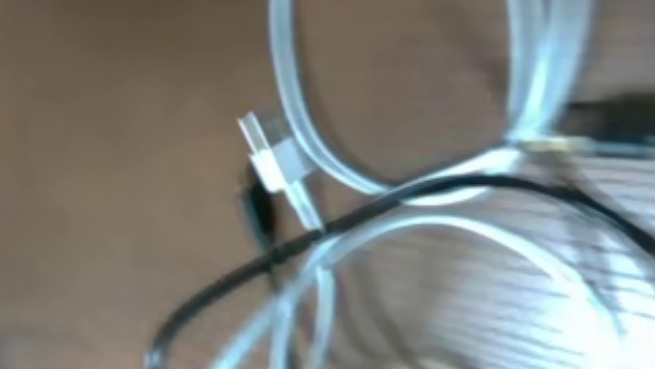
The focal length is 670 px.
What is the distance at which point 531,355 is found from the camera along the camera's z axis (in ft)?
0.60

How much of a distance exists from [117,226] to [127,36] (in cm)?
8.3

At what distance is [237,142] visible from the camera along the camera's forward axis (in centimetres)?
23.9

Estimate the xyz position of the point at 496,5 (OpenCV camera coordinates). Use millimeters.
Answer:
(43, -45, 168)

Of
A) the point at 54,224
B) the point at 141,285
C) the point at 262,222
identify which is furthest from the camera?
the point at 54,224

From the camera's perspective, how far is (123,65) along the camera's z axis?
0.27 meters

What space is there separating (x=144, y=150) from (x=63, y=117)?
0.173ft

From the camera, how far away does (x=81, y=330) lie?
341mm

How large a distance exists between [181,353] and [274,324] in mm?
64

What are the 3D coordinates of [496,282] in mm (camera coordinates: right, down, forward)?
(48, 28, 186)

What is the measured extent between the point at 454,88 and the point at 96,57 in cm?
15.9

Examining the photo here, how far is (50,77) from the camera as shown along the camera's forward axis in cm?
30.3

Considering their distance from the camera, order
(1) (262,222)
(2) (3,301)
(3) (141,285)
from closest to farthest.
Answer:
(1) (262,222) < (3) (141,285) < (2) (3,301)

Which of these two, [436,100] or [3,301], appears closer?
[436,100]

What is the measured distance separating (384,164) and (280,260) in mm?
60

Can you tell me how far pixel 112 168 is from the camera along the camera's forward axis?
11.43 inches

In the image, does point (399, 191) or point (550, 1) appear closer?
point (550, 1)

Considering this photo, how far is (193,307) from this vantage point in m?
0.28

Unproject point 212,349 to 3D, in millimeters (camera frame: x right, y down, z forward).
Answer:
(-46, 67, 279)

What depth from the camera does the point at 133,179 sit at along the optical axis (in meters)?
0.28

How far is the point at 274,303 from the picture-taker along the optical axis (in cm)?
24.8

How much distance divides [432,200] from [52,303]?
9.39 inches

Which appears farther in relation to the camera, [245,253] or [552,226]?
[245,253]
